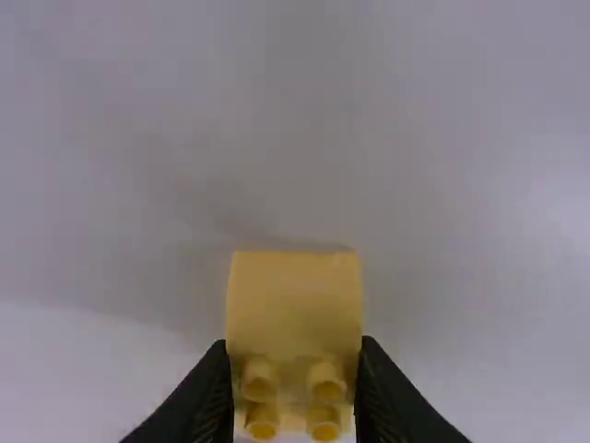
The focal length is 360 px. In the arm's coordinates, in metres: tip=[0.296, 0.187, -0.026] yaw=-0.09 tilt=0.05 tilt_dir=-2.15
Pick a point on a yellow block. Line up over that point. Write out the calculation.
Yellow block: at (295, 299)
Spot straight below the gripper: (298, 358)
Error right in the picture ~ 0.000 m
Error up in the picture ~ 0.022 m
Picture right, in the arm's axes = (cos(yaw), sin(yaw)) = (cos(-0.09), sin(-0.09)) = (0.996, -0.090)
Picture up, in the arm's axes = (-sin(yaw), cos(yaw)) = (0.090, 0.996)
Move = error right * picture right + error up * picture up = 0.000 * (0.996, -0.090) + 0.022 * (0.090, 0.996) = (0.002, 0.022) m
Goal = tip + move = (0.296, 0.187) + (0.002, 0.022) = (0.298, 0.209) m
Distance to move = sqrt(0.002**2 + 0.022**2) = 0.022 m
Lined up before moving (within 0.02 m)? 0.022 >= 0.02, so no
